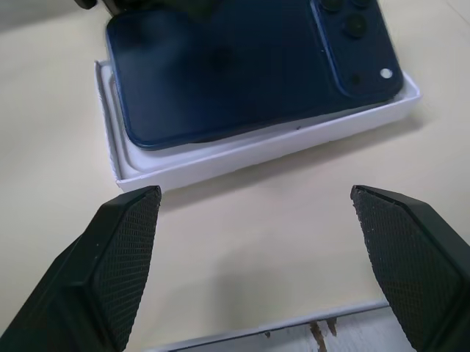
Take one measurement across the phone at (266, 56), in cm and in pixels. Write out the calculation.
Real size: about 15.3 cm
Endpoints: (116, 85), (387, 34)
Apparent size = sqrt((387 - 116)^2 + (85 - 34)^2) = 276 px
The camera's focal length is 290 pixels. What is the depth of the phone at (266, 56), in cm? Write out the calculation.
Depth = focal length * real size / apparent size = 290 * 15.3 / 276 = 16.1 cm
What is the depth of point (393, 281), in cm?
7.7
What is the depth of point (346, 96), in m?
0.155
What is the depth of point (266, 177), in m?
0.160
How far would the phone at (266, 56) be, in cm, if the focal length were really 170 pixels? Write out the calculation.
Depth = focal length * real size / apparent size = 170 * 15.3 / 276 = 9.4 cm
